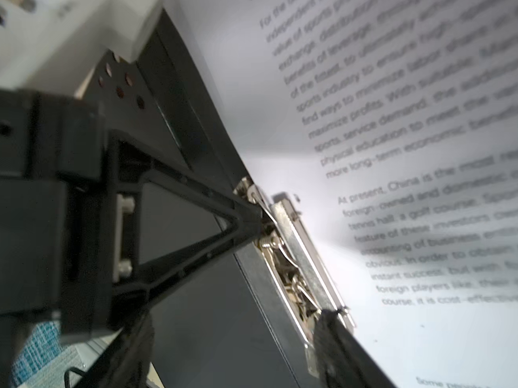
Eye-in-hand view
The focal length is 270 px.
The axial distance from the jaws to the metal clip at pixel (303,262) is 1.6 inches.
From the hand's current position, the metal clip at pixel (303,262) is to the right.
